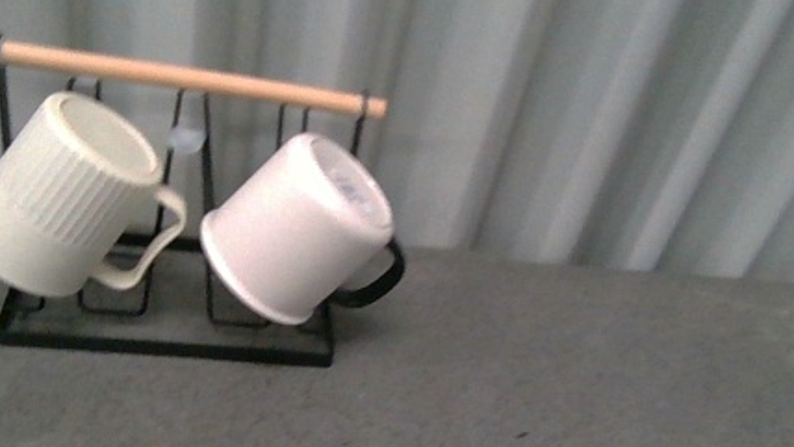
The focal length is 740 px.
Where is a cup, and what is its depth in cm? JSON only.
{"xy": [76, 175], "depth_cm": 39.9}
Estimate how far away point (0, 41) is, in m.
0.42
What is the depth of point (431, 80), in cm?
63.0
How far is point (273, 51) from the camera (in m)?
0.60
